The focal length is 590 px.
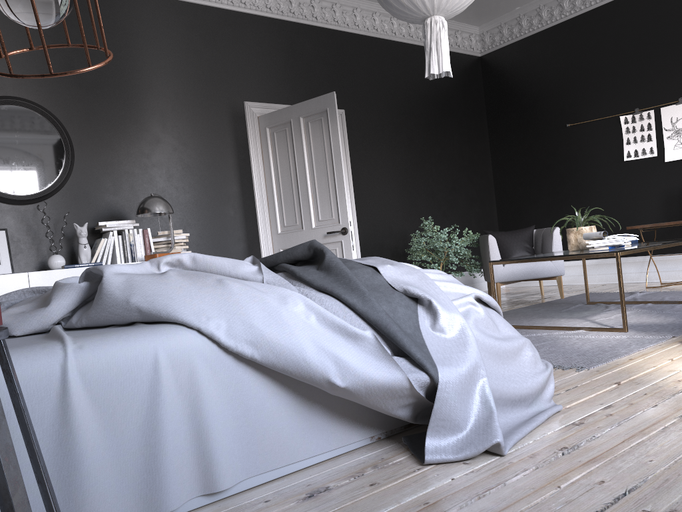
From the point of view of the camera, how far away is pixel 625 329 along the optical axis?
4030mm

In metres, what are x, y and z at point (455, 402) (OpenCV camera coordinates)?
(0.40, 0.47, 2.05)

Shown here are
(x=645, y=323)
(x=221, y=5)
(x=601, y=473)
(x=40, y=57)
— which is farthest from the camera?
(x=221, y=5)

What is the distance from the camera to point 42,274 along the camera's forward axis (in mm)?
4519

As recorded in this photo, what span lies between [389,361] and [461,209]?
680cm

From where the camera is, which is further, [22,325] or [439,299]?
[439,299]

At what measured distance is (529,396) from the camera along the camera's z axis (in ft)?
7.86

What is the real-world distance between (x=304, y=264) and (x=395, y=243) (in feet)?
17.1

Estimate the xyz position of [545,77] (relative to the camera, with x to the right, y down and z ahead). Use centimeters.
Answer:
(282, -263, 817)

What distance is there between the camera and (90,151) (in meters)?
5.42

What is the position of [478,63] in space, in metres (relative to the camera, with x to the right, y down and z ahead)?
(2.08, -3.09, 8.94)

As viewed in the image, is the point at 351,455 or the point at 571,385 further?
the point at 571,385

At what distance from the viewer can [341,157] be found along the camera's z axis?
5887 mm

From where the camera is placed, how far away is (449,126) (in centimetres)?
847

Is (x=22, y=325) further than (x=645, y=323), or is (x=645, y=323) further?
(x=645, y=323)

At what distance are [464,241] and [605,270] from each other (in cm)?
218

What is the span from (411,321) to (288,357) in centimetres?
53

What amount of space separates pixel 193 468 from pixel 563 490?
111cm

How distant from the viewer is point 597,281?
781 cm

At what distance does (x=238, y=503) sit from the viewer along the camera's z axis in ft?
6.11

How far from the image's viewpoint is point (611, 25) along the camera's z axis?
24.2 feet

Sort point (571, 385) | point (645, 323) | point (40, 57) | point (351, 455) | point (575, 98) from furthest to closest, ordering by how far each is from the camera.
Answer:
1. point (575, 98)
2. point (40, 57)
3. point (645, 323)
4. point (571, 385)
5. point (351, 455)

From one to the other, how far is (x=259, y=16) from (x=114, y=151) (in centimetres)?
236
